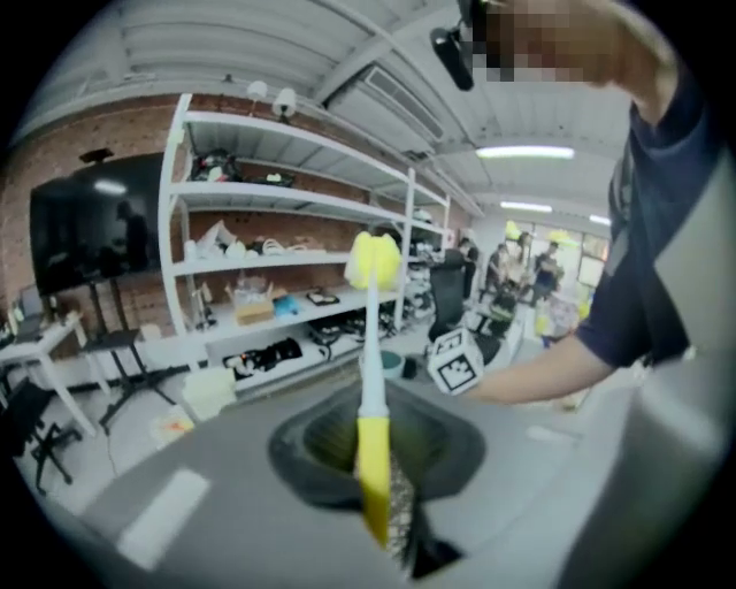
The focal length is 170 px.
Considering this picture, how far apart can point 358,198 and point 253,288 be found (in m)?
1.543

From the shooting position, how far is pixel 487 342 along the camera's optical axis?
125.8cm

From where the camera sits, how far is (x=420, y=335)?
2143mm

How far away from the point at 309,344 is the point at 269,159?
167.2cm

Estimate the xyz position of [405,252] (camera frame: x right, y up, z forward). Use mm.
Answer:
(396, 471, 1847)

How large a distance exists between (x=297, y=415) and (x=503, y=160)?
3793mm

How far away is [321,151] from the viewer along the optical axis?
1075mm

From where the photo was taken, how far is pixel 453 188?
116.56 inches

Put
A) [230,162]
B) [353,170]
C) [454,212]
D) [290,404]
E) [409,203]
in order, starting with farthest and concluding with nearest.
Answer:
[454,212]
[409,203]
[353,170]
[230,162]
[290,404]

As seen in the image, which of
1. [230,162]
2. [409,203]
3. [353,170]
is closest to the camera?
[230,162]

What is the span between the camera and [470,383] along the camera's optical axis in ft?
0.746

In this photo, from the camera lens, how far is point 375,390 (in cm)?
9.4

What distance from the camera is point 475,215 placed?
466.1 cm

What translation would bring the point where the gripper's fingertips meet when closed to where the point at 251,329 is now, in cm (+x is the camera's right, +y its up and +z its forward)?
(-74.4, -16.1, 83.9)

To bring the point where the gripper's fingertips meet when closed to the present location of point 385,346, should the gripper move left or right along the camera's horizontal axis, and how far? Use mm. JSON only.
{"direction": "right", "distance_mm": 176}

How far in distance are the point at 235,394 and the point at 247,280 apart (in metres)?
0.821

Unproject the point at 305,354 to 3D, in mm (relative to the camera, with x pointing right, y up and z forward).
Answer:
(-540, -504, 1371)

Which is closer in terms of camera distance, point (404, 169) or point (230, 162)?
point (230, 162)

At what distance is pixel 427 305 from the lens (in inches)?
104.27

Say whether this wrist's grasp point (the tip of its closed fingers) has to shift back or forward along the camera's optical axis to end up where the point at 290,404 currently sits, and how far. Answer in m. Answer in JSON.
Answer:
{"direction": "back", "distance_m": 0.048}

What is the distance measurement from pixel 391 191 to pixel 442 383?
2.307 meters

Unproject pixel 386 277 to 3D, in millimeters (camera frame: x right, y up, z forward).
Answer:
(17, 17, 168)

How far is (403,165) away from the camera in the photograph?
2288mm

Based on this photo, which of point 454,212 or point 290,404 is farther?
point 454,212

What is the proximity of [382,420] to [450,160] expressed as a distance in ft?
12.312

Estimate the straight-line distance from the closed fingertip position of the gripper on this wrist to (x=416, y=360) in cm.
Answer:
24.7

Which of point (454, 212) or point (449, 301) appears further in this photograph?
point (454, 212)
